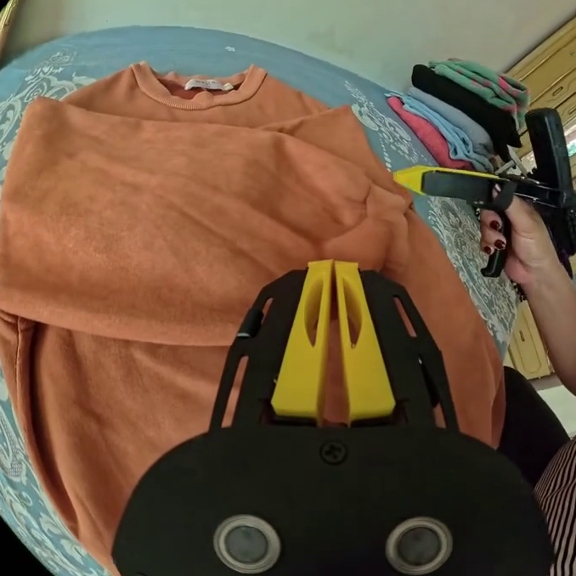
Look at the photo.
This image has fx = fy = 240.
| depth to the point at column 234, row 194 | 23 centimetres. |
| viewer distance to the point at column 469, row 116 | 52 centimetres. |
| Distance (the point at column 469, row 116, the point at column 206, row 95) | 84 centimetres. |
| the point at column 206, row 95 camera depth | 30 centimetres. |
